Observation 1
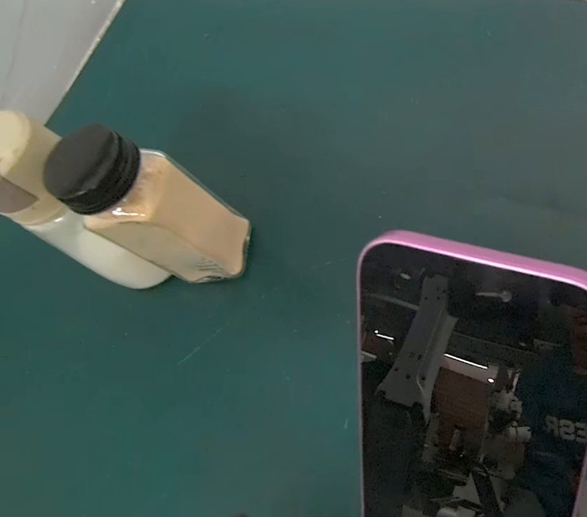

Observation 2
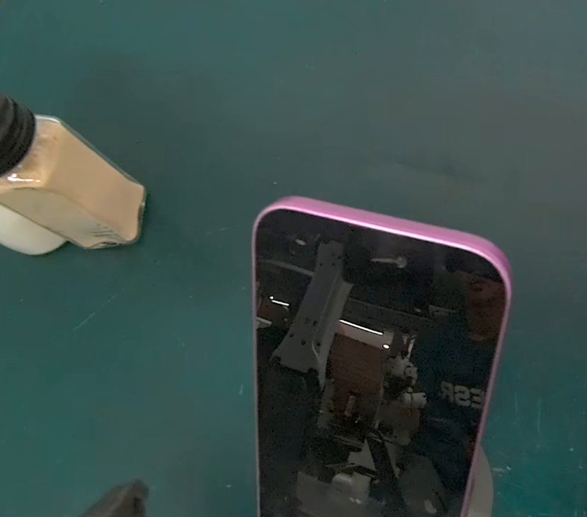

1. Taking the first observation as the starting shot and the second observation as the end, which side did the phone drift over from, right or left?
Right.
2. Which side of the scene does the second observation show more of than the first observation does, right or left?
Right.
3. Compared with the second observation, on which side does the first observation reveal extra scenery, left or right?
Left.
